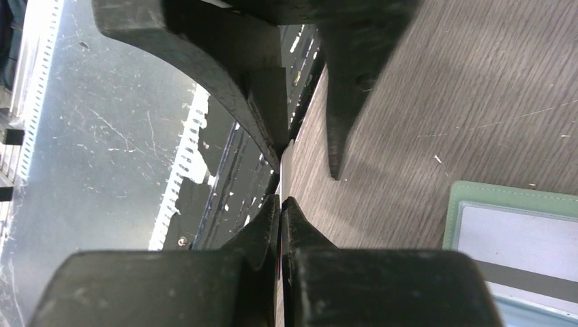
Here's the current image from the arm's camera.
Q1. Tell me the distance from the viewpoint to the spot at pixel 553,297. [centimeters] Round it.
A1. 18 cm

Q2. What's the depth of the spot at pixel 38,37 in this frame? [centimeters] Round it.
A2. 50 cm

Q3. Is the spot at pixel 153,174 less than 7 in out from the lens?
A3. No

